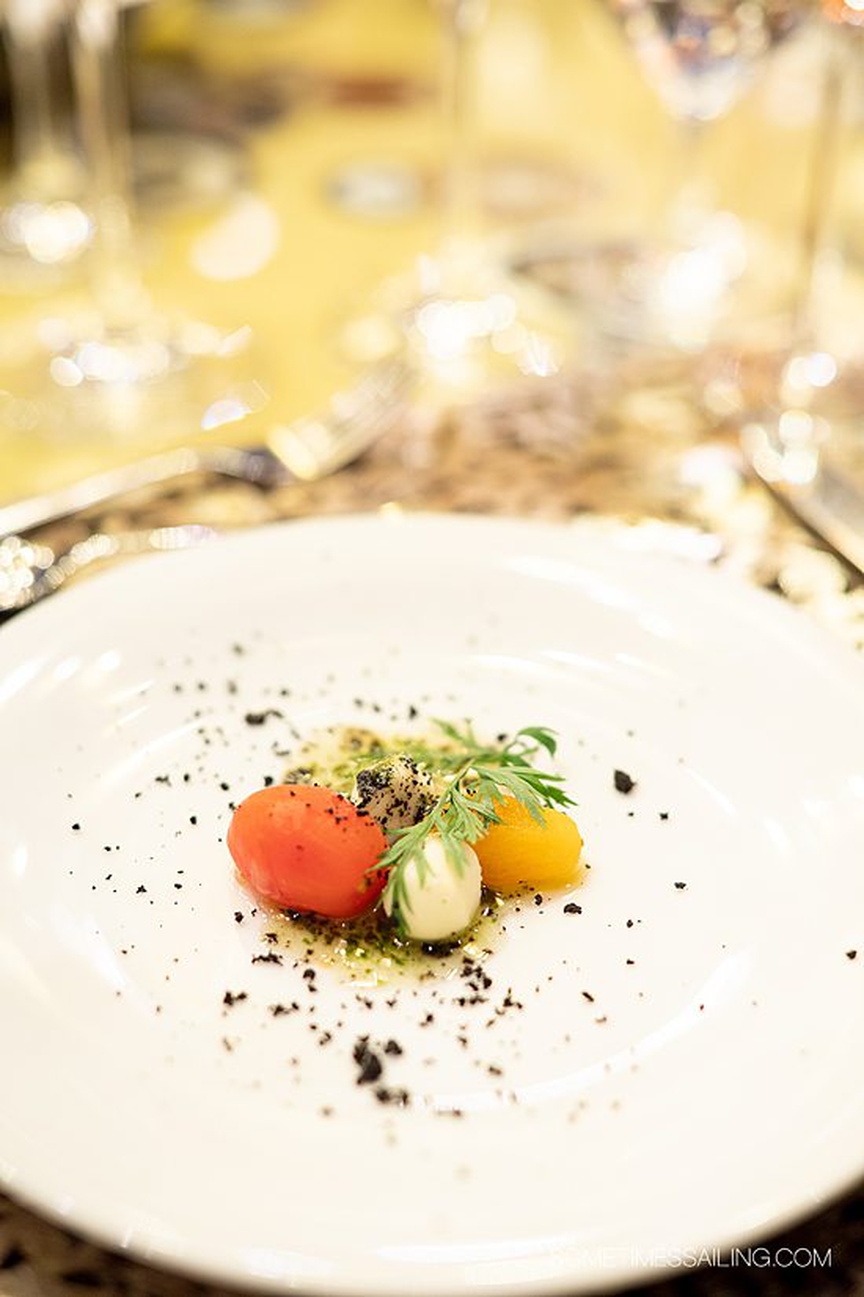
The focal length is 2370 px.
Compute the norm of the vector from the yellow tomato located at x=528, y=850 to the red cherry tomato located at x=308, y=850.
~1.8 inches

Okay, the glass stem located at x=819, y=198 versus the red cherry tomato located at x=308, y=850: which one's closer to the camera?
The red cherry tomato

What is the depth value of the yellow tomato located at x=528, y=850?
~19.2 inches

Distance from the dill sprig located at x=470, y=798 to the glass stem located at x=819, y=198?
~11.4 inches

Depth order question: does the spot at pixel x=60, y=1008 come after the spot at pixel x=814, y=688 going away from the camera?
Nope

